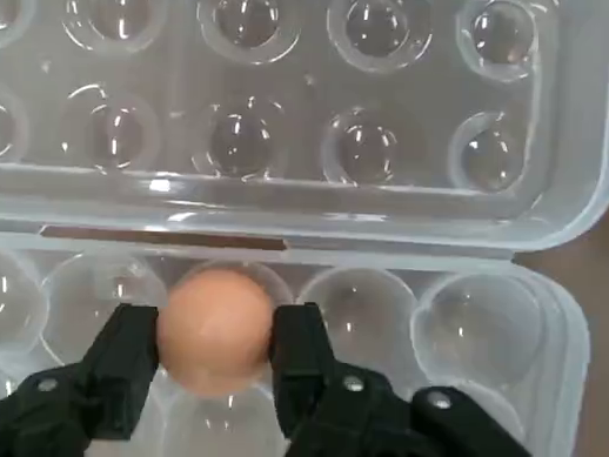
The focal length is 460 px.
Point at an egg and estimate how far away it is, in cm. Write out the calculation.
Location: (215, 318)
Edge pixels: (204, 396), (222, 268)
Span in pixels = sqrt((222 - 204)^2 + (396 - 268)^2) = 129 px
True span: about 3.6 cm
Depth = focal length * true span / span in pixels = 460 * 3.6 / 129 = 12.8 cm
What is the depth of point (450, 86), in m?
0.168
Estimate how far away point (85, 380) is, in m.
0.099
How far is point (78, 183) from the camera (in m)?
0.167
